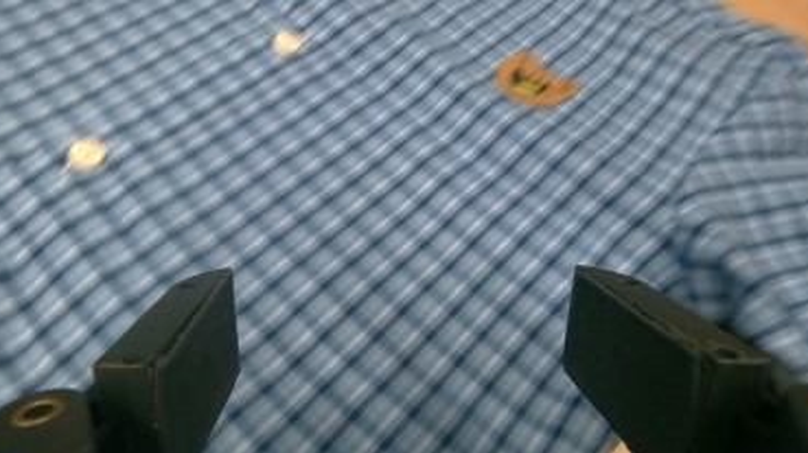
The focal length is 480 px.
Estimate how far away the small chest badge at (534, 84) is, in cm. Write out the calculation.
Physical span ≈ 2.8 cm
Opposite edges: (501, 62), (559, 102)
Span in pixels = √((559 − 501)² + (102 − 62)²) = 70 px
Depth = focal length × physical span ÷ span in pixels = 480 × 2.8 ÷ 70 = 19.2 cm
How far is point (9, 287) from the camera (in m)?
0.133
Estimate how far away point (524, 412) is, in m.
0.134
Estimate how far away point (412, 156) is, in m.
0.166
